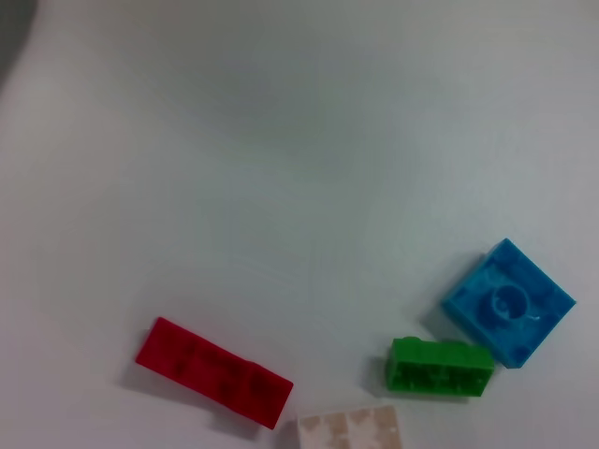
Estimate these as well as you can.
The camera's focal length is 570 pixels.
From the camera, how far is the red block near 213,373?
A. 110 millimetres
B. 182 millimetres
B
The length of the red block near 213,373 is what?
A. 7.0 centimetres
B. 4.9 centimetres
B
